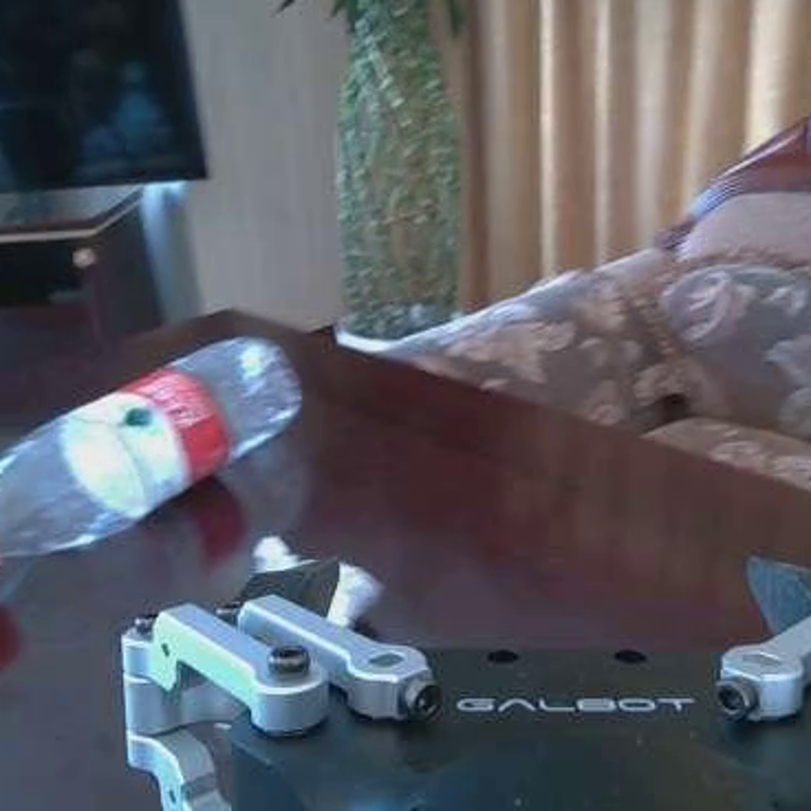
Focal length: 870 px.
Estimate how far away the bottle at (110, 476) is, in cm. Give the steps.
Actual size ≈ 6.5 cm
Opposite edges: (76, 407), (134, 524)
Apparent size = √((134 - 76)² + (524 - 407)²) = 131 px
Distance from the camera = focal length × actual size / apparent size = 870 × 6.5 / 131 = 43.2 cm
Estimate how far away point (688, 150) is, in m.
2.348
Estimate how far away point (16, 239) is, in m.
2.123
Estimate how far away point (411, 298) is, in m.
2.231
